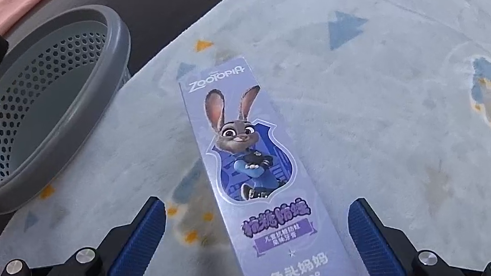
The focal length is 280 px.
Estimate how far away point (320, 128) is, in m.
0.17
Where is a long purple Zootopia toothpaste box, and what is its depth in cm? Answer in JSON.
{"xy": [298, 268], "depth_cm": 10.1}
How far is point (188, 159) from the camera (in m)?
0.17
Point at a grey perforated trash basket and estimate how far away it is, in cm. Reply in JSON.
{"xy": [56, 82], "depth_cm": 33.4}
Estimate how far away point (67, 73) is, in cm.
33.7
